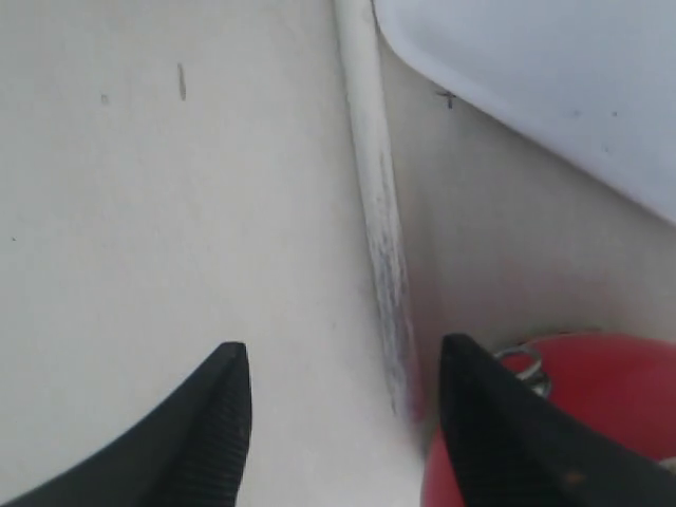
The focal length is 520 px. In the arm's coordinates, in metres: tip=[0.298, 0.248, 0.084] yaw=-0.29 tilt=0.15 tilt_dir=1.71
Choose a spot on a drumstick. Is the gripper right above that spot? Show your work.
Drumstick: pixel (377, 221)
Going straight down, the gripper lands at: (351, 258)
Error right in the image ~ 0.009 m
Error up in the image ~ 0.018 m
Image right, in the arm's axes = (cos(yaw), sin(yaw)) = (cos(-0.29), sin(-0.29)) = (0.958, -0.286)
Image up, in the arm's axes = (-sin(yaw), cos(yaw)) = (0.286, 0.958)
Move = error right * image right + error up * image up = 0.009 * (0.958, -0.286) + 0.018 * (0.286, 0.958) = (0.014, 0.015) m
New position = tip + move = (0.298, 0.248) + (0.014, 0.015) = (0.312, 0.263) m
Distance to move = sqrt(0.014**2 + 0.015**2) = 0.021 m
Lined up (within 0.02 m)? 0.021 >= 0.02, so no
